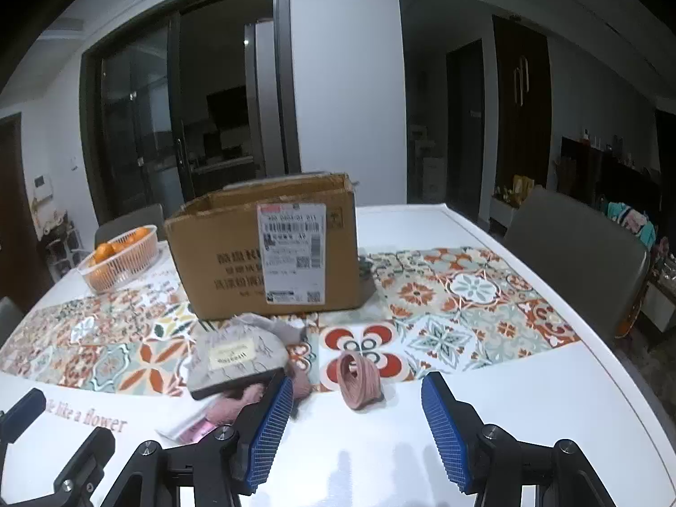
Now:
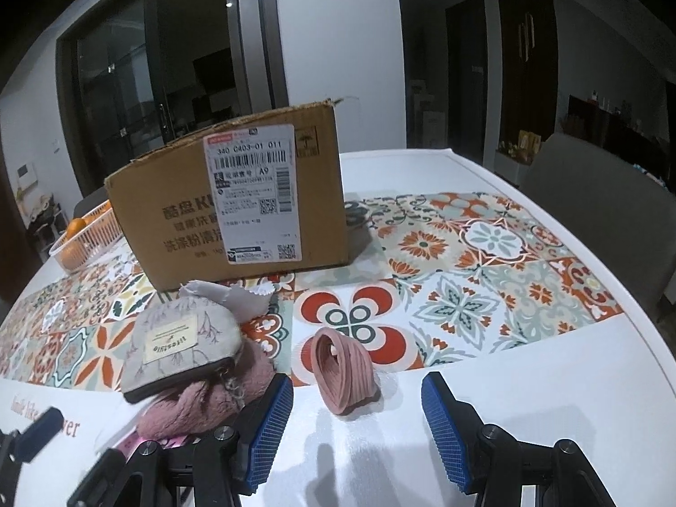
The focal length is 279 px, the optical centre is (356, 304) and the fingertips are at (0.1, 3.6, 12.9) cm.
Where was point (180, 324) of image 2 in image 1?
[239, 344]
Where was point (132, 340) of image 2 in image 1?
[196, 354]
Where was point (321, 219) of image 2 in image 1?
[342, 274]
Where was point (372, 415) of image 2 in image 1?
[378, 410]
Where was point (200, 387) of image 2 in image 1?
[259, 387]
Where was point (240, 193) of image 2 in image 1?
[282, 251]
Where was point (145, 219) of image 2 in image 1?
[200, 261]
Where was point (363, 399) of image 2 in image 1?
[372, 399]
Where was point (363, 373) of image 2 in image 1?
[373, 382]
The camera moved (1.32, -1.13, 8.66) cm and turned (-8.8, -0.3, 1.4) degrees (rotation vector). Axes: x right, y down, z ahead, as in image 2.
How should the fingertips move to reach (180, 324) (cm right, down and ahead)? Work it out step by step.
In image 1: (239, 344)
Lens distortion: too large to triangulate
Depth: about 16.7 cm
Right of the camera: about -12.4 cm
Down from the camera: about 1.4 cm
Offset = (right, down, depth) - fingertips = (-12.4, 1.4, 16.7) - (0.1, 3.6, 12.9) = (-12.5, -2.2, 3.8) cm
Would the fingertips close on that exact spot? no
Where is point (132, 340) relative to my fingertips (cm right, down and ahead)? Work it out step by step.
In image 1: (196, 354)
Lens distortion: too large to triangulate
Depth: about 15.8 cm
Right of the camera: about -16.8 cm
Down from the camera: about 2.7 cm
Offset = (right, down, depth) - fingertips = (-16.8, 2.7, 15.8) - (0.1, 3.6, 12.9) = (-16.9, -0.9, 2.9) cm
Would the fingertips close on that exact spot? no
